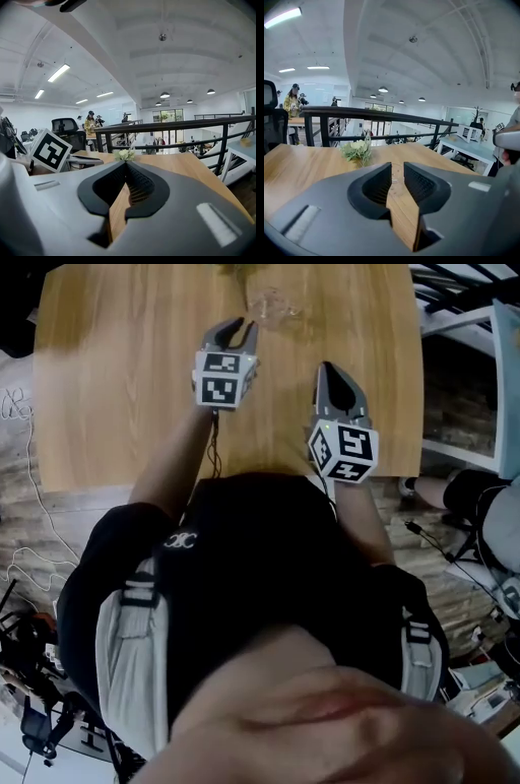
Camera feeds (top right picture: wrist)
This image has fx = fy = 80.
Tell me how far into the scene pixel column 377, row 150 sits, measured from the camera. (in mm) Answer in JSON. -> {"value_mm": 515}
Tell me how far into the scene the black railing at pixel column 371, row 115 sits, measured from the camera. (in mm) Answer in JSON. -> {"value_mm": 603}
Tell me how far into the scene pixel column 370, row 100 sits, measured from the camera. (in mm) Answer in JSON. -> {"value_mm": 6521}
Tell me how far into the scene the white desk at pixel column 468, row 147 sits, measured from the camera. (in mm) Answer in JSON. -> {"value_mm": 706}
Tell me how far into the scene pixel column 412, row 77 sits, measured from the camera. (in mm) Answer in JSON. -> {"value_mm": 4341}
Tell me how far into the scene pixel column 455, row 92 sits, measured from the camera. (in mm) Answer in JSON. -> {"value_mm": 3882}
